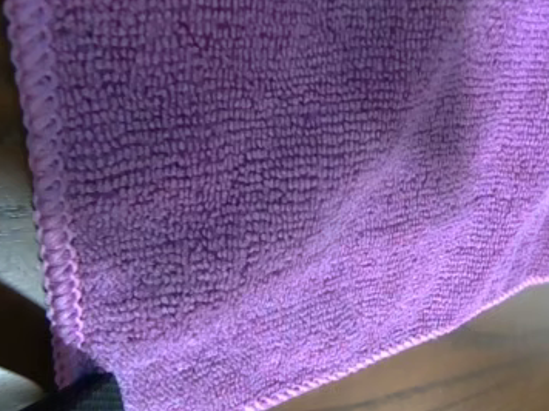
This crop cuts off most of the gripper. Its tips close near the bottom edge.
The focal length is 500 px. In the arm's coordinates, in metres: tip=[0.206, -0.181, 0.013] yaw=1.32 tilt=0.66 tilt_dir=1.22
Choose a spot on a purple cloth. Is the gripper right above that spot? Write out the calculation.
Purple cloth: at (357, 134)
Spot straight below the gripper: (282, 345)
Gap right in the picture ≈ 0.017 m
Gap up in the picture ≈ 0.045 m
Picture right, in the arm's axes = (cos(yaw), sin(yaw)) = (cos(1.32), sin(1.32)) = (0.248, 0.969)
Picture up, in the arm's axes = (-sin(yaw), cos(yaw)) = (-0.969, 0.248)
Move = gap right · picture right + gap up · picture up = 0.017 · (0.248, 0.969) + 0.045 · (-0.969, 0.248) = (-0.039, 0.028) m
New position = tip + move = (0.206, -0.181) + (-0.039, 0.028) = (0.167, -0.153) m
Length of the move = √((-0.039)² + 0.028²) = 0.048 m
Lined up (within 0.02 m)? 0.048 ≥ 0.02, so no
